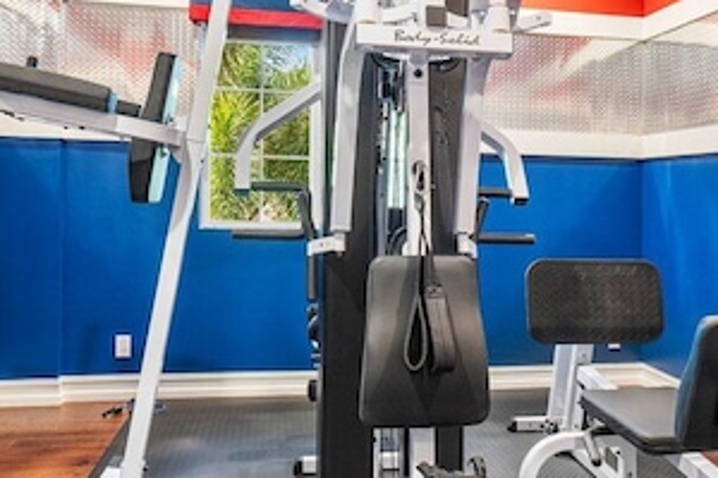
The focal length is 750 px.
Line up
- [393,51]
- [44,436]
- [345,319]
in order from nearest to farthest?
[393,51]
[345,319]
[44,436]

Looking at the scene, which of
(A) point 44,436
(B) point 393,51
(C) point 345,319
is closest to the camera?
(B) point 393,51

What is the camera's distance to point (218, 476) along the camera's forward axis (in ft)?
10.5

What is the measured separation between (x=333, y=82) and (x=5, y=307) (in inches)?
105

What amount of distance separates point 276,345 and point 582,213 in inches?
77.9

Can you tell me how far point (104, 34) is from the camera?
4180 mm

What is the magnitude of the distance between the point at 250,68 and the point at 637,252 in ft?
9.15

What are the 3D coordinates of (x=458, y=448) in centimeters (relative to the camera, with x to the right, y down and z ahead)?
(29, 59, 212)

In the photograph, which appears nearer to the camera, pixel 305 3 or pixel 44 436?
pixel 305 3

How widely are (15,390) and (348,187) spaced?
9.22 feet

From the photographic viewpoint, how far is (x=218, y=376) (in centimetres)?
435

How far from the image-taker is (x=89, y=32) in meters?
4.17

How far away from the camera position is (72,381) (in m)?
4.24

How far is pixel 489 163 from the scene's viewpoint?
14.5 feet

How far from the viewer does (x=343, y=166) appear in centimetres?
219

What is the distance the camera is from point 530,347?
14.7 feet

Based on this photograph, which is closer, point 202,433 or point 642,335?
point 642,335

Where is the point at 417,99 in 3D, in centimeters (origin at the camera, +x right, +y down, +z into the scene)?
(16, -36, 191)

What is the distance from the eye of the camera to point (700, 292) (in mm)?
3851

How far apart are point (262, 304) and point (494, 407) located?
1419 mm

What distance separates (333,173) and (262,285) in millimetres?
2191

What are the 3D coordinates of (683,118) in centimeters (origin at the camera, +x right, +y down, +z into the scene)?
(182, -68, 398)

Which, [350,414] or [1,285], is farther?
[1,285]
